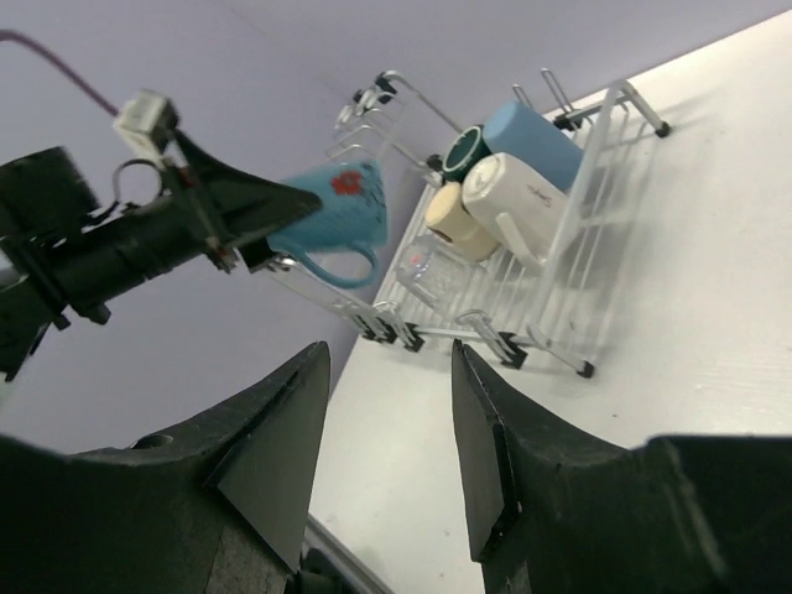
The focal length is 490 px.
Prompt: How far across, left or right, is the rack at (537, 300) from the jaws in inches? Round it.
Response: 5 inches right.

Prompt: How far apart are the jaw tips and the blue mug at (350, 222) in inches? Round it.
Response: 11 inches.

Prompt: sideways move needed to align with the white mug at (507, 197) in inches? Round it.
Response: 4 inches right.

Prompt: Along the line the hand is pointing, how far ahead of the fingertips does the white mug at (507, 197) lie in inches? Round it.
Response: 12 inches.

